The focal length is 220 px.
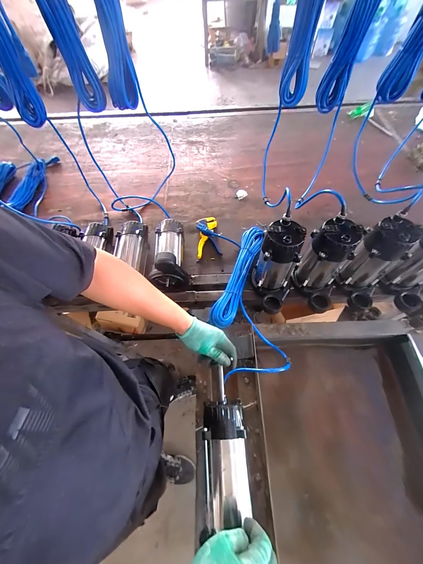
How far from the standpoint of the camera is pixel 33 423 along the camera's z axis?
0.185 meters

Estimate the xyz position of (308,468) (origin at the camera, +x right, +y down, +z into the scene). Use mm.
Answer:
(268, 516, 609)

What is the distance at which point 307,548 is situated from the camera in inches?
21.09

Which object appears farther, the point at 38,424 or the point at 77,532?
the point at 77,532

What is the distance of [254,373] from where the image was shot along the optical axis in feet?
1.853

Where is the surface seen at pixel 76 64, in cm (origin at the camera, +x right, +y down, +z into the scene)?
(-30.1, -48.6, 49.2)

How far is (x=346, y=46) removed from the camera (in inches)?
18.62

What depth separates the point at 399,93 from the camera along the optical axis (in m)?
0.534

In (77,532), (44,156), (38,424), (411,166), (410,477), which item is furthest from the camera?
(44,156)

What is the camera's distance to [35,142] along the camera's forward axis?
114.5 cm

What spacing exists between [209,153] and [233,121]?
0.255 meters

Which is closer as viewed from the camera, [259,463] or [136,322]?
[259,463]

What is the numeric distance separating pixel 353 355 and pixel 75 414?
29.96 inches

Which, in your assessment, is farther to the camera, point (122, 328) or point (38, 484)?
point (122, 328)

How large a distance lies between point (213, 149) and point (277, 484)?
125.7 centimetres

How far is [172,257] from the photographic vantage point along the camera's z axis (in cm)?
57.7

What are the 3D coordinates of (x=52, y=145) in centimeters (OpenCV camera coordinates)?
(-80.1, -68.7, 110.6)

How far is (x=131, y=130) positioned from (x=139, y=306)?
1.054 meters

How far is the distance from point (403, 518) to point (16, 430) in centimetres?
81.0

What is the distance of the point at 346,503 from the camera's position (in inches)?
22.05

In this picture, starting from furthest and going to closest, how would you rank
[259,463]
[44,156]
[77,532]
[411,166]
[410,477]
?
[44,156]
[411,166]
[410,477]
[259,463]
[77,532]

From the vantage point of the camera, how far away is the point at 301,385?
65.9 cm

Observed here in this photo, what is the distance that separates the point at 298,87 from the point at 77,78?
0.538m
